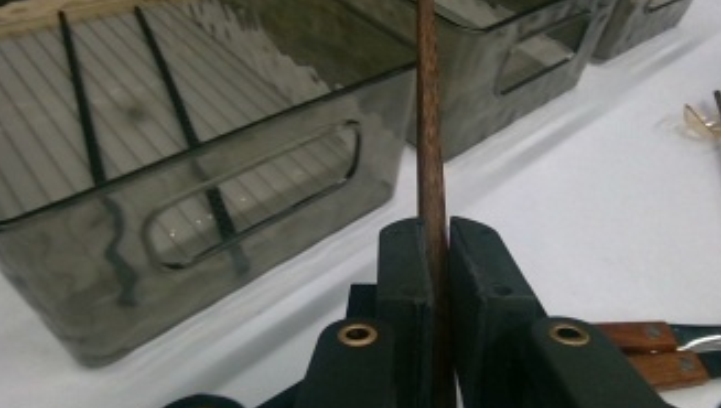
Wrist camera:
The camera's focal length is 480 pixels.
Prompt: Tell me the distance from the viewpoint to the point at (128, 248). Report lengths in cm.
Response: 14.4cm.

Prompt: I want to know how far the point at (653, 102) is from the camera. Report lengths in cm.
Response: The depth is 32.6cm.

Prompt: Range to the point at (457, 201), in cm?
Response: Somewhere near 24.4cm.

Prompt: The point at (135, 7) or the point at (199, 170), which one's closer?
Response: It looks like the point at (199, 170) is nearer.

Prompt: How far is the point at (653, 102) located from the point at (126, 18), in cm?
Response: About 36.5cm apart.

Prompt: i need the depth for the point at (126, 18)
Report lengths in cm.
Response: It's about 33.4cm away.

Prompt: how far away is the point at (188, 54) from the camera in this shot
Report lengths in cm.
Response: The point at (188, 54) sits about 31.0cm away.

